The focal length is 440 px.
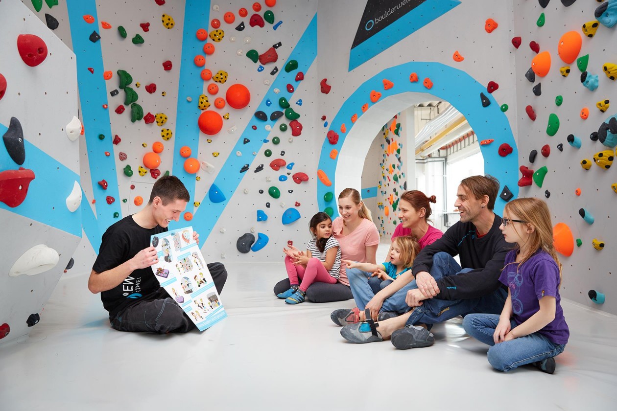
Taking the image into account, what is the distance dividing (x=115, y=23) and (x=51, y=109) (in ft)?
11.3

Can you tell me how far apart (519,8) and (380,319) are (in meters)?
2.67

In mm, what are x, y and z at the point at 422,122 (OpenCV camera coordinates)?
(2999, -2177, 11469)

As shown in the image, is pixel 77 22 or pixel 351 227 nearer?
pixel 351 227

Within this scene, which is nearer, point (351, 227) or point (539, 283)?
point (539, 283)

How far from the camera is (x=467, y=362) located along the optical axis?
5.92 ft

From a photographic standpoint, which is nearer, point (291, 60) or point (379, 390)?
point (379, 390)

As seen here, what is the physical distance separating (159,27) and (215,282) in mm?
3929

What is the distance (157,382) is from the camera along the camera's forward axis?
5.21 ft

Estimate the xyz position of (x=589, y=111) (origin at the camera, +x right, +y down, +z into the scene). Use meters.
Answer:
(1.74, -0.58, 2.71)

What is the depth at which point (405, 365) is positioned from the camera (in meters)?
1.79

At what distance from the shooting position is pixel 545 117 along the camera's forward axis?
3.09 meters

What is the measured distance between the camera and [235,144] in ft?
18.5

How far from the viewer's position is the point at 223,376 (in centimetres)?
167

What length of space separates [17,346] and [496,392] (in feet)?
6.60

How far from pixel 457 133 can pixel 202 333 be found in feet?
27.0

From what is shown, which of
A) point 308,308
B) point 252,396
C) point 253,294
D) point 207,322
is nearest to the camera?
point 252,396

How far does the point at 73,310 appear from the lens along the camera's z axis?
8.97 feet

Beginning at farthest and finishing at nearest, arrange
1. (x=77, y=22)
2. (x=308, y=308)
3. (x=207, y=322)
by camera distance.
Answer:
(x=77, y=22)
(x=308, y=308)
(x=207, y=322)

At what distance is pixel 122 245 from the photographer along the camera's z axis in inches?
83.1

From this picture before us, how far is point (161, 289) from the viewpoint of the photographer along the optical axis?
2.37m

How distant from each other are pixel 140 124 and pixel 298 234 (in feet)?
7.71

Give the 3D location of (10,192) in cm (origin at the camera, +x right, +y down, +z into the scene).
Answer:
(-114, -5, 166)
